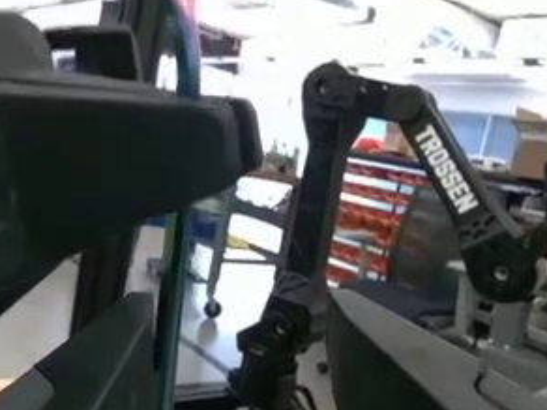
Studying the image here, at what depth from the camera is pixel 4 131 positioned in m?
0.087

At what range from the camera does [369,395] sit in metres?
0.089

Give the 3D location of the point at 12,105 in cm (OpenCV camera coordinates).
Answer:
(-3.9, -1.5, 8.7)

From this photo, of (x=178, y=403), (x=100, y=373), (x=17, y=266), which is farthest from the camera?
(x=178, y=403)

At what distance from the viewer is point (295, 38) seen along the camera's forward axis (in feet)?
16.586

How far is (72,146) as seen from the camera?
0.089 m

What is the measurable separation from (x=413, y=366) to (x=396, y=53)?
520.6 centimetres

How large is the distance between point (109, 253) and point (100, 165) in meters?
0.446

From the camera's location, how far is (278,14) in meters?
5.015

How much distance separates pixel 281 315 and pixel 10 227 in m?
0.582

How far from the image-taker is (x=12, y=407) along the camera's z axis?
0.059 metres

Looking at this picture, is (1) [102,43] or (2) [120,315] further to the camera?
(1) [102,43]

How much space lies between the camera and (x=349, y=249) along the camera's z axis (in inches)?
140.34

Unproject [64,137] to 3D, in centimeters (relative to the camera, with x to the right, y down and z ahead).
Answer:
(-3.2, -1.0, 8.9)

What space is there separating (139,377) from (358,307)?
36 mm

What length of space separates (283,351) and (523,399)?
24.25 inches

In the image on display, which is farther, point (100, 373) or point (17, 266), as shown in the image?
point (17, 266)

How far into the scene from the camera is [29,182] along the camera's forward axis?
0.291 ft

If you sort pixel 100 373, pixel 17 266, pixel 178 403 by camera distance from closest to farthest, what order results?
pixel 100 373 < pixel 17 266 < pixel 178 403

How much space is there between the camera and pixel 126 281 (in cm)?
53.3

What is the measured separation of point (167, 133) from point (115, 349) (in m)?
0.034

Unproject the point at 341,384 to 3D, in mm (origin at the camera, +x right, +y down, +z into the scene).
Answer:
(11, 29, 99)

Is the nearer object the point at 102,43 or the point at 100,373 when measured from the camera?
the point at 100,373
